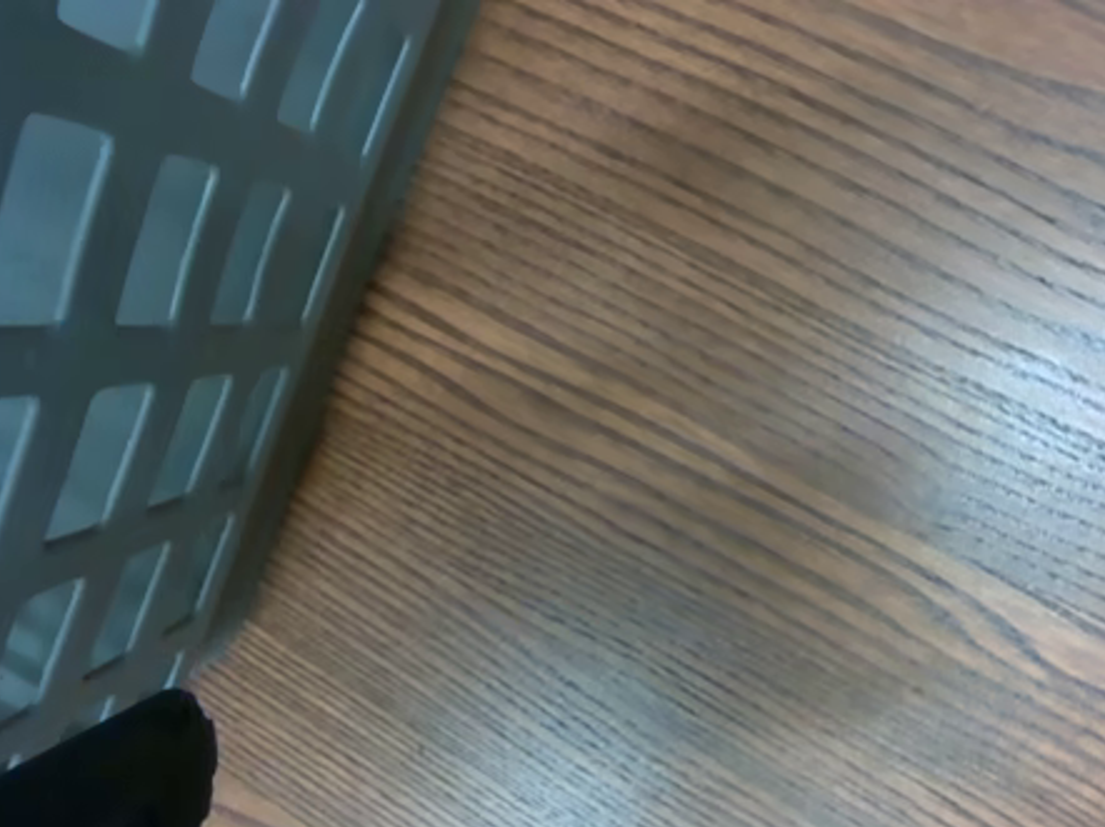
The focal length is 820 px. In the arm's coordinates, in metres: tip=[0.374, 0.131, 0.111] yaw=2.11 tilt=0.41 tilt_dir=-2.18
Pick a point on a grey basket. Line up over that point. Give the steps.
Grey basket: pixel (126, 161)
Where the gripper would land: (721, 544)
Offset right in the image ≈ -0.082 m
Offset up in the image ≈ 0.075 m
Image right, in the arm's axes = (cos(yaw), sin(yaw)) = (cos(2.11), sin(2.11)) = (-0.513, 0.858)
Image up, in the arm's axes = (-sin(yaw), cos(yaw)) = (-0.858, -0.513)
Move = offset right × image right + offset up × image up = -0.082 × (-0.513, 0.858) + 0.075 × (-0.858, -0.513) = (-0.022, -0.109) m
Target = tip + move = (0.374, 0.131) + (-0.022, -0.109) = (0.352, 0.022) m
Length of the move = √((-0.022)² + (-0.109)²) = 0.111 m
Lined up before the move (within 0.02 m)? 0.111 ≥ 0.02, so no
